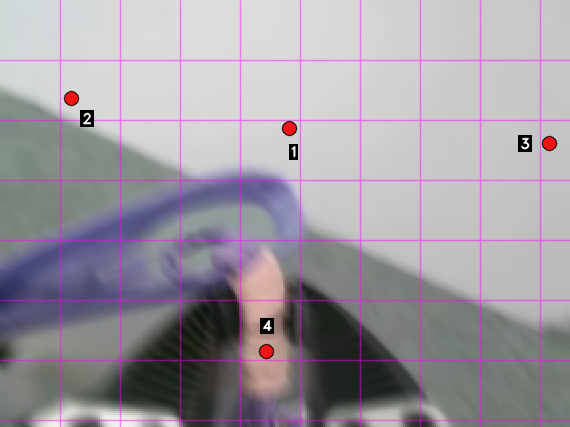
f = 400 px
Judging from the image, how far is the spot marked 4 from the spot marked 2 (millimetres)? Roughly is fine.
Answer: 464 mm
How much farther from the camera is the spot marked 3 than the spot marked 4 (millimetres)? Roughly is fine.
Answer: 294 mm
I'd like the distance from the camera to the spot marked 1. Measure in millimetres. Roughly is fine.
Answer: 444 mm
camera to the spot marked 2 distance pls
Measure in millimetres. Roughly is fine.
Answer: 466 mm
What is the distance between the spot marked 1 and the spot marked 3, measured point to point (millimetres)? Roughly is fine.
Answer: 269 mm
